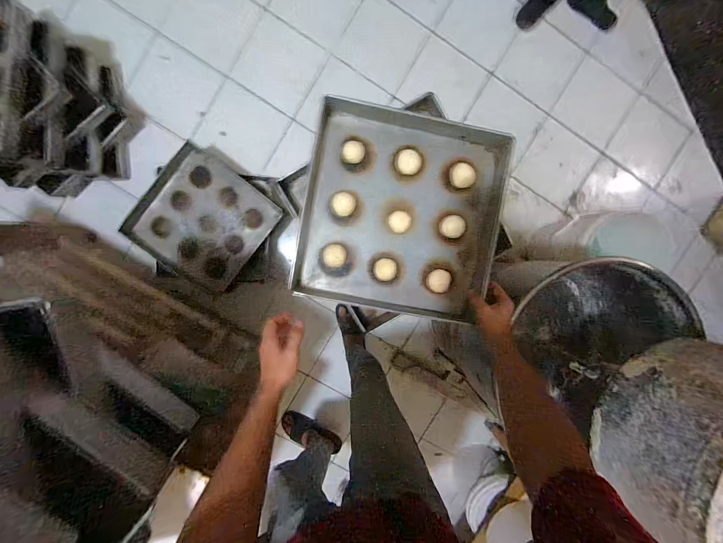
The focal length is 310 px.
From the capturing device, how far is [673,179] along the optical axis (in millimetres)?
1406

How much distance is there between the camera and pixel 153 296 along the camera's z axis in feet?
3.62

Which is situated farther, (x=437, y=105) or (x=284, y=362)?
(x=437, y=105)

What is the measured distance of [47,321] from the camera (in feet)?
1.29

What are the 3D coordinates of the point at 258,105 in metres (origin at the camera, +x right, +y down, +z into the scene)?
(-0.410, -0.662, 1.250)

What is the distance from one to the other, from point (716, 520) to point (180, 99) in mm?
1772

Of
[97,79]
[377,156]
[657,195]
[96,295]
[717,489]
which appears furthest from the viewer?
[657,195]

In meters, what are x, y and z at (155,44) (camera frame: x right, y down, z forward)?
(-0.795, -0.875, 1.205)

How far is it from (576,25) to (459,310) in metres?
1.51

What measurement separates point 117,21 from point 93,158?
554mm

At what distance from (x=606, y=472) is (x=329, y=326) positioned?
98.4 centimetres

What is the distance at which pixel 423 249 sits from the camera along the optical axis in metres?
0.72

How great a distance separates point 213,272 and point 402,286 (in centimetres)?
80.1

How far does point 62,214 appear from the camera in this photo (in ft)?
4.00

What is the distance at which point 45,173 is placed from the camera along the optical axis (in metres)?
1.05

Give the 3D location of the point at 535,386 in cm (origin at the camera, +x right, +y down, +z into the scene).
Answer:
(45.1, 29.8, 80.8)

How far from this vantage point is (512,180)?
1.41 m

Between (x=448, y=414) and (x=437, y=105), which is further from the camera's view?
(x=448, y=414)

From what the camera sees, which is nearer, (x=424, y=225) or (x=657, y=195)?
(x=424, y=225)

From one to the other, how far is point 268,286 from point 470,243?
0.83 meters

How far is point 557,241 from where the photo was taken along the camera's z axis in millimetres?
1231

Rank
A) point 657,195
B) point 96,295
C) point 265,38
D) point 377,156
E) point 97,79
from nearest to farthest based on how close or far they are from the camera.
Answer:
1. point 377,156
2. point 96,295
3. point 97,79
4. point 265,38
5. point 657,195

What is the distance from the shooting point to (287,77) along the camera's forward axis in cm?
126.6
